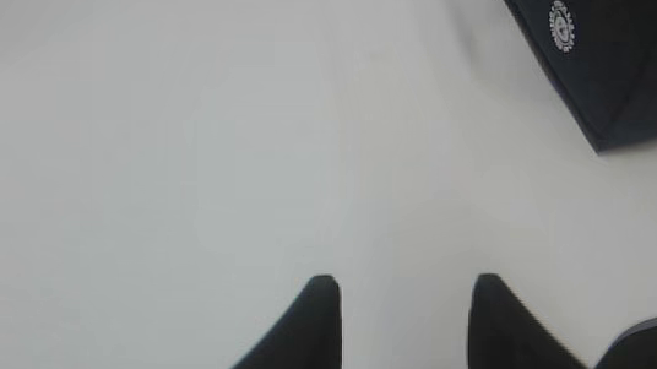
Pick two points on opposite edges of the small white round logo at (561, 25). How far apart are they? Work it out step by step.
Actual span: about 3.7 cm
Opposite edges: (559, 0), (565, 53)
Span in pixels = sqrt((565 - 559)^2 + (53 - 0)^2) = 53 px
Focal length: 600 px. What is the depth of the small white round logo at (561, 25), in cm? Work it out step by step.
Distance = focal length * actual span / span in pixels = 600 * 3.7 / 53 = 41.9 cm
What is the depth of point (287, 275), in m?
0.378
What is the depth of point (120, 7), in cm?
54.3
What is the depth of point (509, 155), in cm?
42.5
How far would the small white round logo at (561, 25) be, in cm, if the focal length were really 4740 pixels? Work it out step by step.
Distance = focal length * actual span / span in pixels = 4740 * 3.7 / 53 = 330.9 cm
